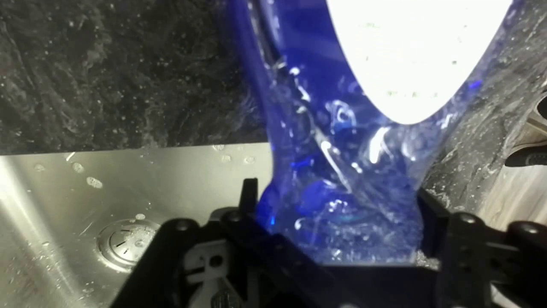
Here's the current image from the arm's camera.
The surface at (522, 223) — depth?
0.116 m
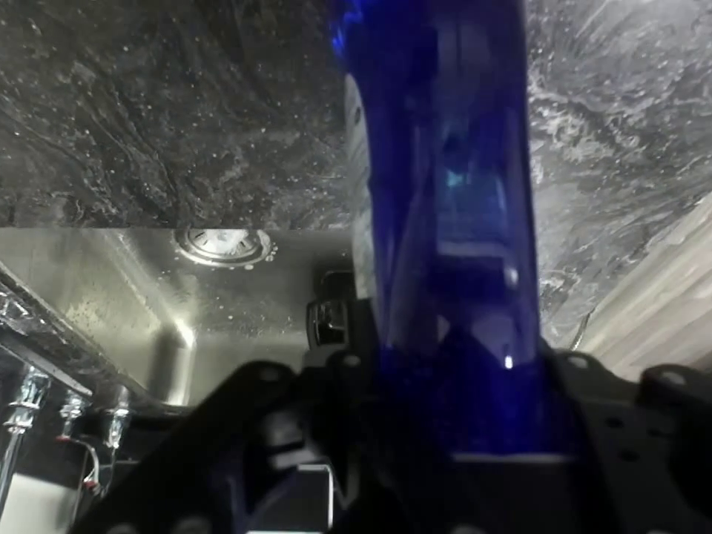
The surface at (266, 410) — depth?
0.106 m
